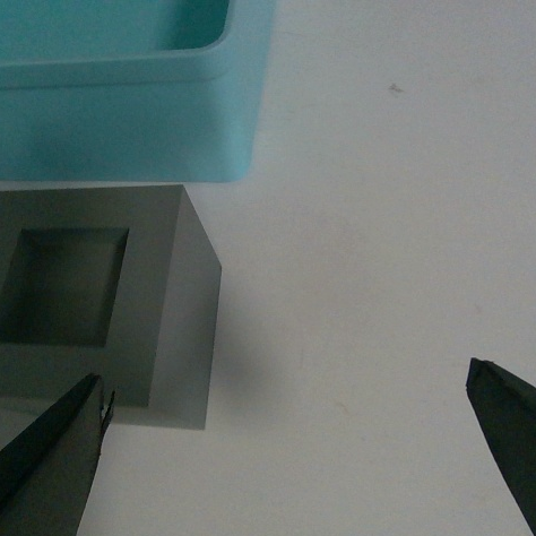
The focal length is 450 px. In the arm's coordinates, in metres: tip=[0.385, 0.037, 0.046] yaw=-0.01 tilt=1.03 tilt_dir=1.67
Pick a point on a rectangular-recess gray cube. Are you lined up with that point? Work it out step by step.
Rectangular-recess gray cube: at (88, 279)
Going straight down, the gripper lands at: (293, 452)
Gap right in the image ≈ -0.080 m
Gap up in the image ≈ 0.061 m
Image right, in the arm's axes = (cos(yaw), sin(yaw)) = (cos(-0.01), sin(-0.01)) = (1.000, -0.010)
Image up, in the arm's axes = (-sin(yaw), cos(yaw)) = (0.010, 1.000)
Move = gap right × image right + gap up × image up = -0.080 × (1.000, -0.010) + 0.061 × (0.010, 1.000) = (-0.079, 0.062) m
New position = tip + move = (0.385, 0.037) + (-0.079, 0.062) = (0.306, 0.099) m
Distance to move = √((-0.079)² + 0.062²) = 0.100 m
Lined up (within 0.02 m)? 0.100 ≥ 0.02, so no
